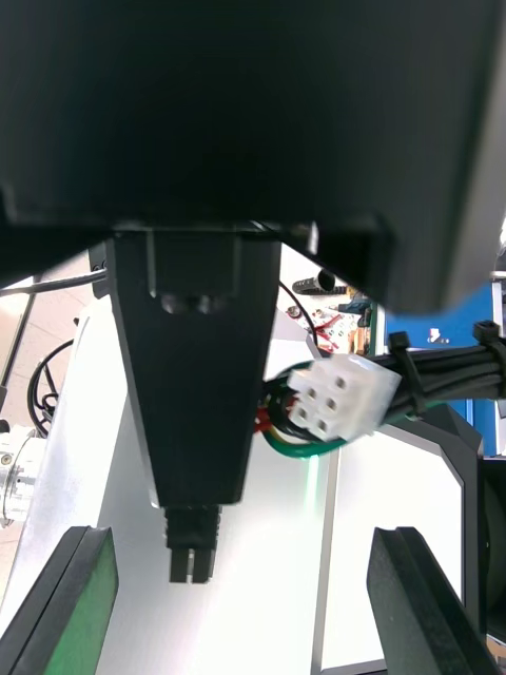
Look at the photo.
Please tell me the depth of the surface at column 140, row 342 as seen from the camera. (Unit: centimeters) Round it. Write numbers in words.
eight centimetres
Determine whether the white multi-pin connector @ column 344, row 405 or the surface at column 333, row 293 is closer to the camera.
the white multi-pin connector @ column 344, row 405
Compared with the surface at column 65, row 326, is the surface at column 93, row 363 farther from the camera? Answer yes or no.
no
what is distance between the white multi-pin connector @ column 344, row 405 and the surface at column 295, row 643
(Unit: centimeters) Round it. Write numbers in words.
nineteen centimetres
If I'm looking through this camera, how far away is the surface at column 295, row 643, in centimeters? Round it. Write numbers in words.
twenty-one centimetres
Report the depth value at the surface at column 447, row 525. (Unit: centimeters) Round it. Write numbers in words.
twenty-five centimetres
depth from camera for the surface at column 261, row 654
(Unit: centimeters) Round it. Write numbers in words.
twenty centimetres
